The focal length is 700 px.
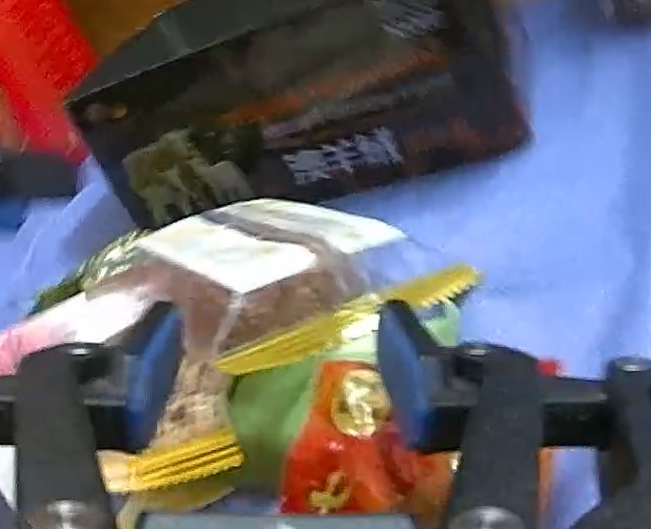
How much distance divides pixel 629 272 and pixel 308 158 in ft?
0.475

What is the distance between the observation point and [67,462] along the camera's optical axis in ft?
0.223

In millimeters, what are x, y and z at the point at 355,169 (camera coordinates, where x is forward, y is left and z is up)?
(279, -12, 38)

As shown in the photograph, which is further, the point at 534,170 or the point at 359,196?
the point at 359,196

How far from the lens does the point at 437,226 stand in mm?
240

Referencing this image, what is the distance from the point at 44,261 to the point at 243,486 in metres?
0.236

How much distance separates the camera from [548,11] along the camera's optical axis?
33.5 centimetres

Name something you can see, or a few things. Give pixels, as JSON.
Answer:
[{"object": "clear-wrapped snack", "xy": [267, 281]}]

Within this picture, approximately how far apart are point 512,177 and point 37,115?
0.362 metres

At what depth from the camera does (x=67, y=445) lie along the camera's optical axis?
7.1cm

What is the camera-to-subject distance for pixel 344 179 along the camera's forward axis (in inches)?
11.14

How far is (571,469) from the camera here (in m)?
0.136

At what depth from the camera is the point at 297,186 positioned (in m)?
0.290

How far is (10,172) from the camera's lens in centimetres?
18.8

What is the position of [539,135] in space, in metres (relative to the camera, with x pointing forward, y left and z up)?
(0.253, -0.080, 0.046)

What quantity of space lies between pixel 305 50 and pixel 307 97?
0.062 ft
